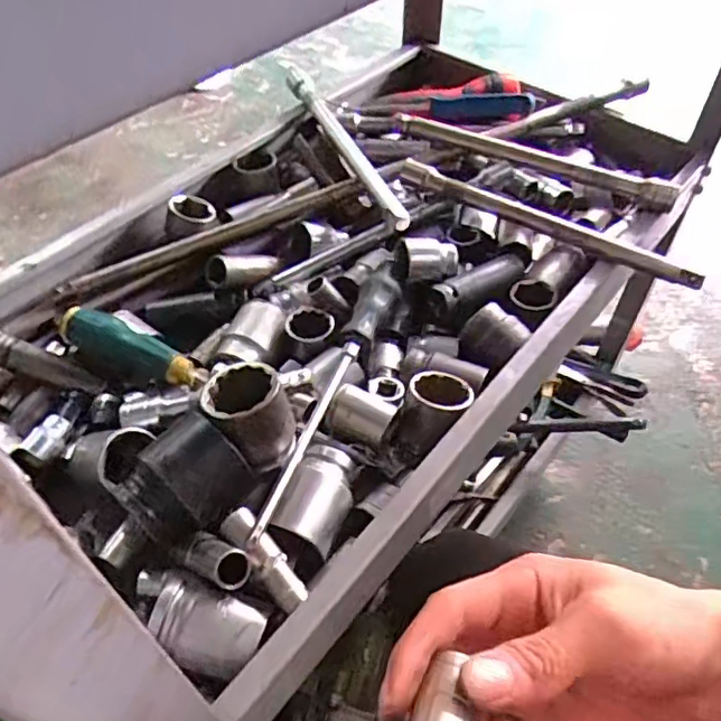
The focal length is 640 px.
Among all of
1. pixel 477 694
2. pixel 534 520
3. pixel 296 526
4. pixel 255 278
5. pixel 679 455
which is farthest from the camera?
pixel 679 455

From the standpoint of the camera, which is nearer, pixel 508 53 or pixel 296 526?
pixel 296 526

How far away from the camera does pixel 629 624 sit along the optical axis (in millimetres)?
213

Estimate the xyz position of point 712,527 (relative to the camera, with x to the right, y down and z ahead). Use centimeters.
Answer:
(48.5, 23.1, 87.9)

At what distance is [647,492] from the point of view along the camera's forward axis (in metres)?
0.924

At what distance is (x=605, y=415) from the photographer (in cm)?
81.9

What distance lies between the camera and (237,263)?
1.657 ft

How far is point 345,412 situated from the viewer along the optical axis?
15.99 inches

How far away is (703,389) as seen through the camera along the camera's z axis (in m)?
1.044

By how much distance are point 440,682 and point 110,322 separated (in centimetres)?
34.0

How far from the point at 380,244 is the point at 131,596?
0.327m

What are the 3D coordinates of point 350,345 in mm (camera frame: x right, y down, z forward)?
(-7, -10, 439)

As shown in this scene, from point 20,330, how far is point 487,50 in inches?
90.13

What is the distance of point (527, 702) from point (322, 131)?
0.516 meters

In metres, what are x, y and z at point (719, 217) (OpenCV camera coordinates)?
(0.592, -0.235, 1.053)

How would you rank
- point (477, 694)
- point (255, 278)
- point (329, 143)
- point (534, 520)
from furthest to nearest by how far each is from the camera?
point (534, 520)
point (329, 143)
point (255, 278)
point (477, 694)

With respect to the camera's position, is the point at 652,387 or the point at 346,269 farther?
the point at 652,387

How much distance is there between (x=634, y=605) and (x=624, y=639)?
0.061ft

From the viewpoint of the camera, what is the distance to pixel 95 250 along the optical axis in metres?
0.526

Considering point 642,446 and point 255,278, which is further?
point 642,446

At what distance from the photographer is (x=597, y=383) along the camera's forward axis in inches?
32.89

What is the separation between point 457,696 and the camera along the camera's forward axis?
0.197m

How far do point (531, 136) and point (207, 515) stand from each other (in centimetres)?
49.6
